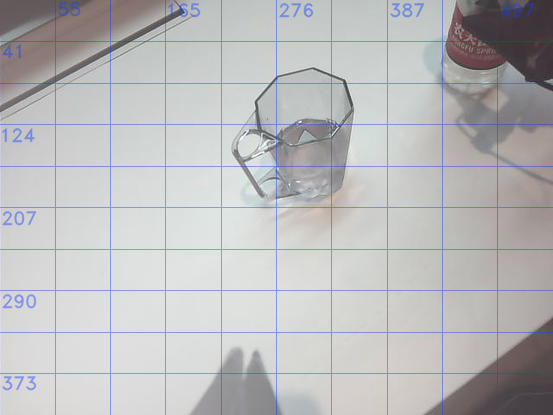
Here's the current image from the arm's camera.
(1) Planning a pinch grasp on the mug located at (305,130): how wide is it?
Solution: 3.5 inches
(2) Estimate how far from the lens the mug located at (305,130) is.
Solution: 15.4 inches
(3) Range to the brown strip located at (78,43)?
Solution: 22.3 inches
